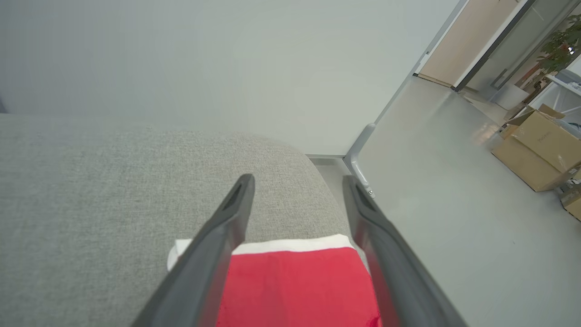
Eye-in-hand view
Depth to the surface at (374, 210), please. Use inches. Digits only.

3.3

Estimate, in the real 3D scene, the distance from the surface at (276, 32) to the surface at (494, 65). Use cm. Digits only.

427.8

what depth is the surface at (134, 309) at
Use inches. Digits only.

5.0

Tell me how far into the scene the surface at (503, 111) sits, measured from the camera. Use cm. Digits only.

345.3

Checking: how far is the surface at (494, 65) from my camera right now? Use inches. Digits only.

126.1

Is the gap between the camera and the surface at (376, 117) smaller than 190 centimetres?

Yep

